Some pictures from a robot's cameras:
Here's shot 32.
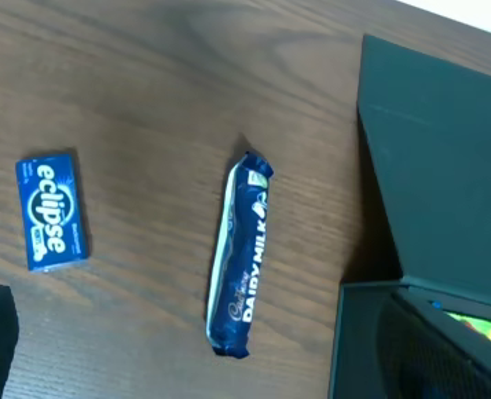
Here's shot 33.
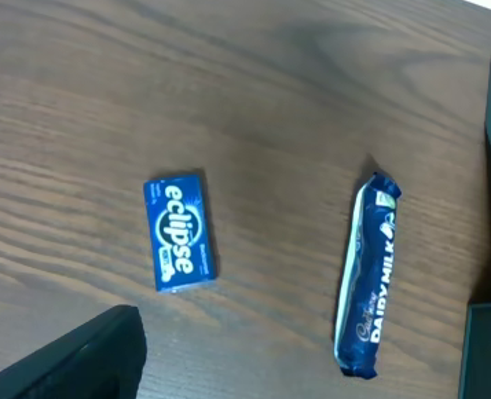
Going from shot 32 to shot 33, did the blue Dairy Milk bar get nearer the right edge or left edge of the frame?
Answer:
right edge
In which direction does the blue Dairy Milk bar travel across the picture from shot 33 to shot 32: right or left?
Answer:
left
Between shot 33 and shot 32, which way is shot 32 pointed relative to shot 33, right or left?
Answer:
right
